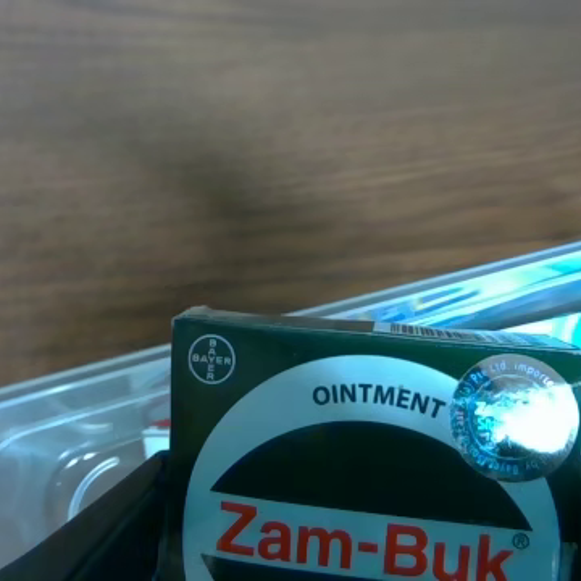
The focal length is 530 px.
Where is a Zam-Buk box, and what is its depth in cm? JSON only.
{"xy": [375, 449], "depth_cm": 7.7}
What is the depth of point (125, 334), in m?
0.247
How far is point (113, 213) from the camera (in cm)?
26.7
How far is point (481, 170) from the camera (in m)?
0.333
